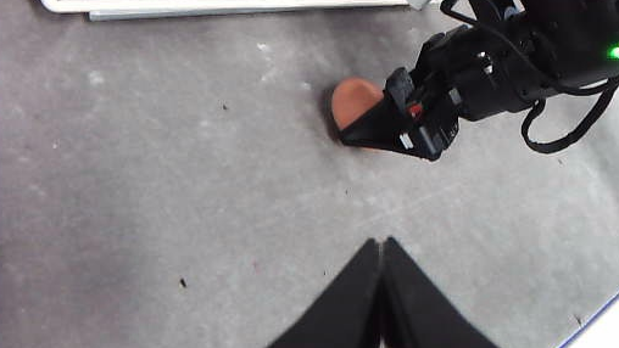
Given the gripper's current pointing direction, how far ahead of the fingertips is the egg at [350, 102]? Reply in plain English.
For the fingertips to be even with the egg at [350, 102], the arm must advance 281 mm.

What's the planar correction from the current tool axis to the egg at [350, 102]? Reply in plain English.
To center the egg at [350, 102] on the tool axis, the gripper moves 25 mm left and 60 mm down.

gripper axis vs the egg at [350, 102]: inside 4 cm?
no

